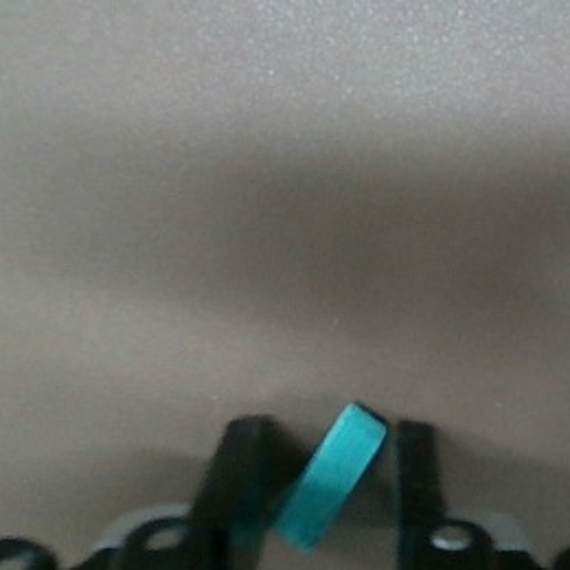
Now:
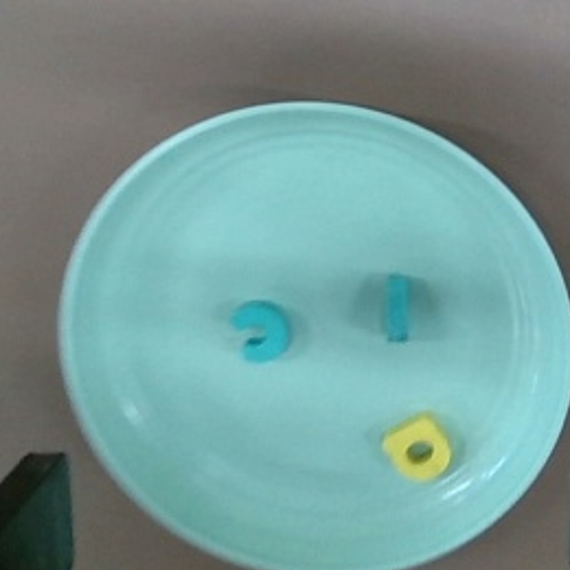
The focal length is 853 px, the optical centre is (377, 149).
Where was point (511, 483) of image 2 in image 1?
out of view
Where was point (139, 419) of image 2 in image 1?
out of view
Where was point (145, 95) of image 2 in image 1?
out of view
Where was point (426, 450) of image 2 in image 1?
out of view
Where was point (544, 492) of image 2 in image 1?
out of view
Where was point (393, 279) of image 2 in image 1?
out of view
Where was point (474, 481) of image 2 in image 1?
out of view
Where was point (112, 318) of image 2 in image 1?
out of view
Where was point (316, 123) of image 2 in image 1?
out of view
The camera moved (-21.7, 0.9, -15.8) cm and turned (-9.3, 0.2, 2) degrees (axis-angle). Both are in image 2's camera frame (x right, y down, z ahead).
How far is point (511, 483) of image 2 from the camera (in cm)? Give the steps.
Match in image 1: out of view, so can't triangulate
Estimated depth ≈ 33.1 cm
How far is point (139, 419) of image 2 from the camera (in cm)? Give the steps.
Match in image 1: out of view, so can't triangulate
Estimated depth ≈ 34.6 cm
